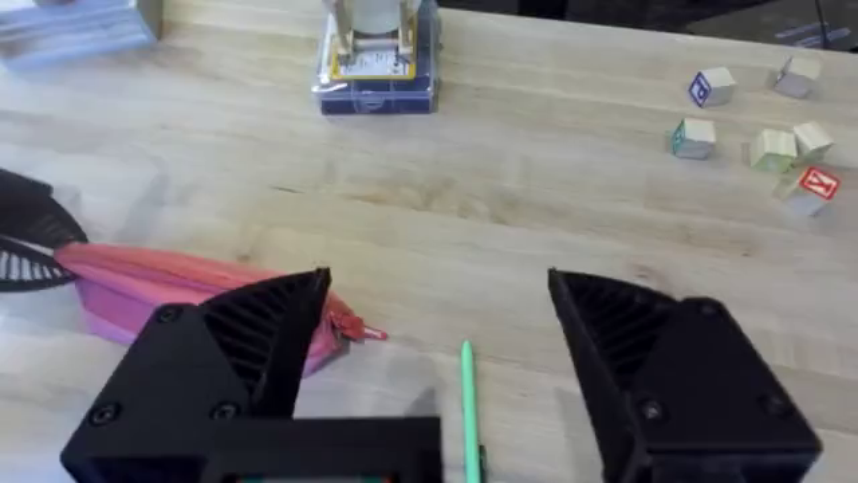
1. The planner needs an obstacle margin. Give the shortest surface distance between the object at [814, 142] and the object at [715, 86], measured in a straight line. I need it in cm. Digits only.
7.2
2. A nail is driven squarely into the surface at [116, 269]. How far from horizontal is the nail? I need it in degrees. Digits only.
73
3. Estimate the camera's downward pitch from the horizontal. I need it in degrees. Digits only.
62
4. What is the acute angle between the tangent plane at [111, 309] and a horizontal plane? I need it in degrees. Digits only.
62
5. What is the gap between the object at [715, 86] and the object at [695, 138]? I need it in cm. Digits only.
5.1
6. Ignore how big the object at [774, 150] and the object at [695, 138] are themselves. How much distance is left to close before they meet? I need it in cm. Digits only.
4.5
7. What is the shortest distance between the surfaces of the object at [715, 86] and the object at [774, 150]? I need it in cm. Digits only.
6.3
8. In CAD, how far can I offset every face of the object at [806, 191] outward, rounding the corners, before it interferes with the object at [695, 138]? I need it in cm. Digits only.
7.3
